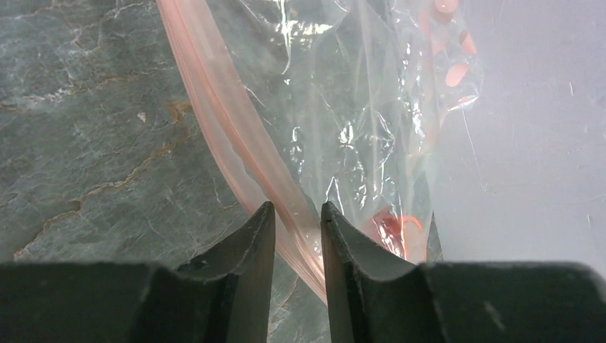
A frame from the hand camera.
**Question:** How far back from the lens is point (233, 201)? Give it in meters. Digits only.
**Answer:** 0.190

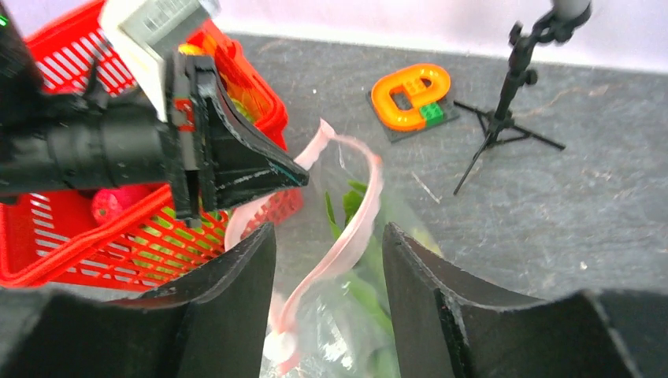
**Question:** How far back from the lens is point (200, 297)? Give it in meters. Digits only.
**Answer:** 0.070

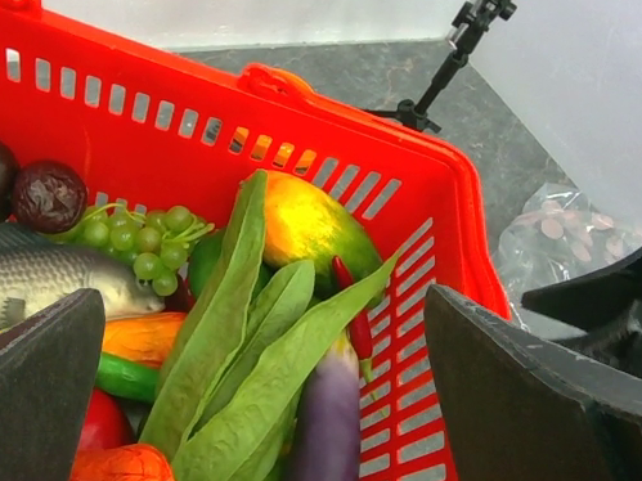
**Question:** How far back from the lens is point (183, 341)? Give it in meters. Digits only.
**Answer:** 0.320

